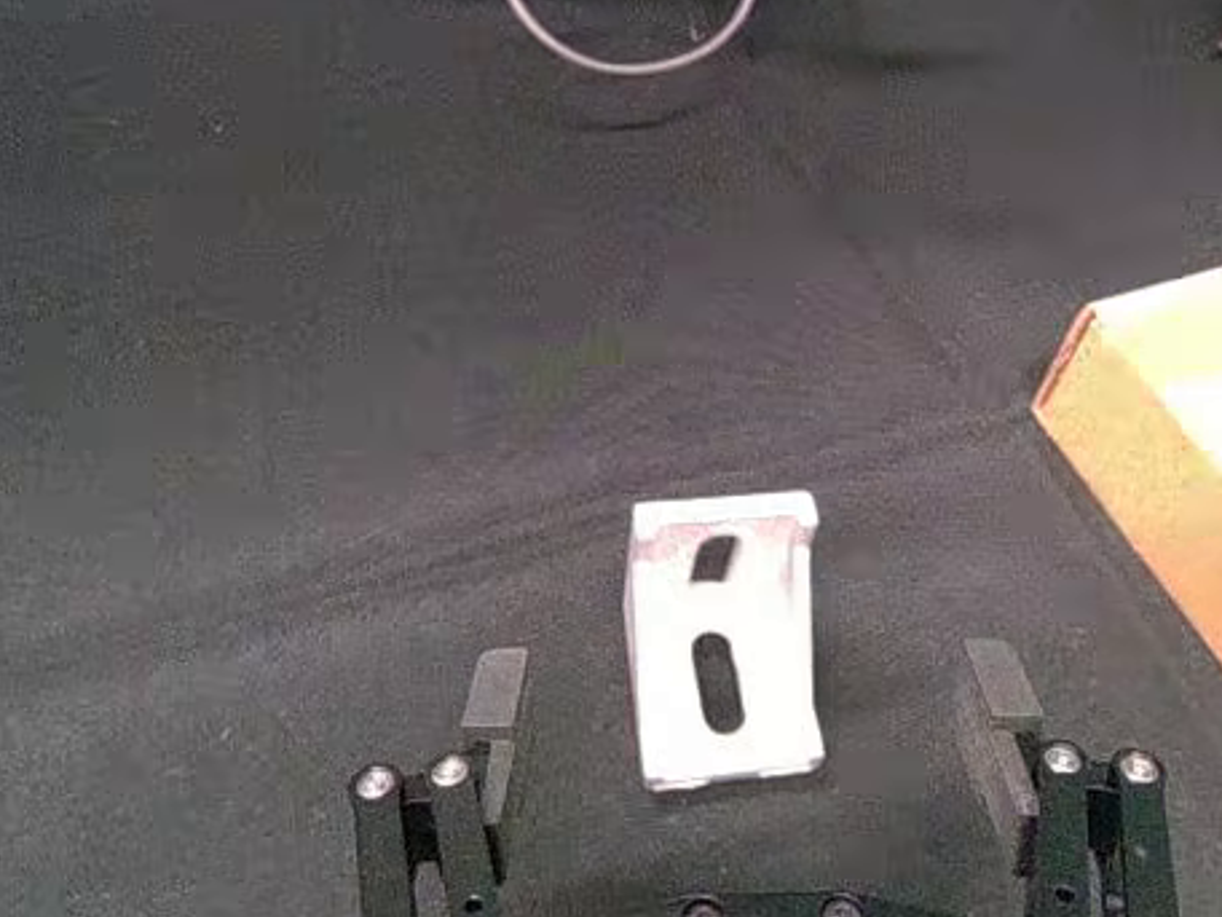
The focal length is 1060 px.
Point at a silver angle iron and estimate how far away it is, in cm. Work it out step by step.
Pixel: (727, 639)
Endpoints: (720, 496), (727, 780)
Apparent size = sqrt((727 - 720)**2 + (780 - 496)**2) = 284 px
Actual size ~ 5.5 cm
Depth = focal length * actual size / apparent size = 1060 * 5.5 / 284 = 20.5 cm
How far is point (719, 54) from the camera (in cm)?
37.1
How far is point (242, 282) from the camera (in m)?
0.28
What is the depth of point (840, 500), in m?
0.25
